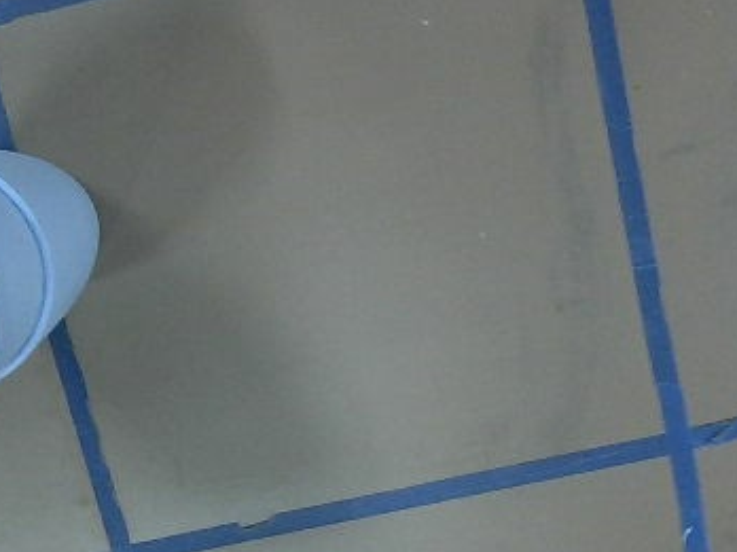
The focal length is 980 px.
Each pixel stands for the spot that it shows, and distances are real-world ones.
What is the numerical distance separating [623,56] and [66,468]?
289 millimetres

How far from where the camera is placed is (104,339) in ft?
1.34

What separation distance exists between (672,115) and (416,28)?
0.11 m

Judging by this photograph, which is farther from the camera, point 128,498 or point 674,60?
point 128,498

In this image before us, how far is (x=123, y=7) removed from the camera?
382 millimetres

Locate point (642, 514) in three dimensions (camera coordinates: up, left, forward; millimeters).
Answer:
(-102, -117, 423)

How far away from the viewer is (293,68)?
38.6 cm

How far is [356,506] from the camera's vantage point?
16.68 inches

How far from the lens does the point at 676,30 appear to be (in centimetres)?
38.2

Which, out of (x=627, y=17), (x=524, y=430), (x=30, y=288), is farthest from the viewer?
(x=524, y=430)

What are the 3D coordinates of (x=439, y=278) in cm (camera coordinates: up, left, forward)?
(-0.1, -2.9, 40.3)

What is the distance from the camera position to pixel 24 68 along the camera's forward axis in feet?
1.27

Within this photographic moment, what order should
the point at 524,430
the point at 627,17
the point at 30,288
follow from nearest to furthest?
1. the point at 30,288
2. the point at 627,17
3. the point at 524,430

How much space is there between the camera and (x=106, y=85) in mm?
388

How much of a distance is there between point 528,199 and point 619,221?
0.04 meters

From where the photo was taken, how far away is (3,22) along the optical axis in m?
0.38

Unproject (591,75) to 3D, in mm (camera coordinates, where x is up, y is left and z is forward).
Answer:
(78, -87, 386)

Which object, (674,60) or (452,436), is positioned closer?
(674,60)

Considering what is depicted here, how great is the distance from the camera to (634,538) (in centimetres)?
42.5

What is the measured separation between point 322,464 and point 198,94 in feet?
0.54

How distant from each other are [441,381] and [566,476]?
0.07 m

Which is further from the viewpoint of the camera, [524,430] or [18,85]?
[524,430]
